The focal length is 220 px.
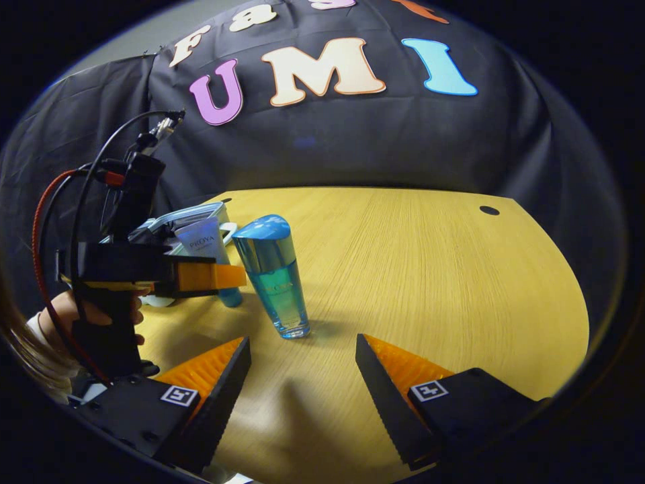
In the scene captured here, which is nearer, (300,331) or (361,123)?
(300,331)

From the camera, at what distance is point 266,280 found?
6.58 inches

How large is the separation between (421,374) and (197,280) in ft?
0.674

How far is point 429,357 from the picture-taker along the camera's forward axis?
17.0 centimetres

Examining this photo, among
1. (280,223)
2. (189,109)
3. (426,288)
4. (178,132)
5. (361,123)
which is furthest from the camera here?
(178,132)

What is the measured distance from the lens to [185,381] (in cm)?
7.0

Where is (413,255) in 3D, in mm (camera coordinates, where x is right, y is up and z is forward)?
(149, -24, 328)

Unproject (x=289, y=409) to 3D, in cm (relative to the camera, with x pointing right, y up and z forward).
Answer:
(-2.5, -17.3, 13.8)

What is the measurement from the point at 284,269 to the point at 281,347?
114 millimetres

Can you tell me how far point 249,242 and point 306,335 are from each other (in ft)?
0.463

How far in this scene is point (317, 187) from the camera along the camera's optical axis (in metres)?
0.740

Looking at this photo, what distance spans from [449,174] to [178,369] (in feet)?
2.440

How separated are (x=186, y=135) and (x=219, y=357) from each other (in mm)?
1075

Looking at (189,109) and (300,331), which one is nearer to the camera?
(300,331)

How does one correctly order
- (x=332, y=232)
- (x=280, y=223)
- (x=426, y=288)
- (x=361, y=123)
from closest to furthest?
1. (x=280, y=223)
2. (x=426, y=288)
3. (x=332, y=232)
4. (x=361, y=123)

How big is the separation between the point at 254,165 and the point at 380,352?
2.669 feet

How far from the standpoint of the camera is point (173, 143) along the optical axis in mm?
785

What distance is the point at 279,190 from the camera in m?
0.762

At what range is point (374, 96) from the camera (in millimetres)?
490

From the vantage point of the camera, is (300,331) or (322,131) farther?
(322,131)

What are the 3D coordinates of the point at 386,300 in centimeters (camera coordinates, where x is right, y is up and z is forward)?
(8.2, -8.3, 25.4)

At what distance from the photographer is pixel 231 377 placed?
0.090 m

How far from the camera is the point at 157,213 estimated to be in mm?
929
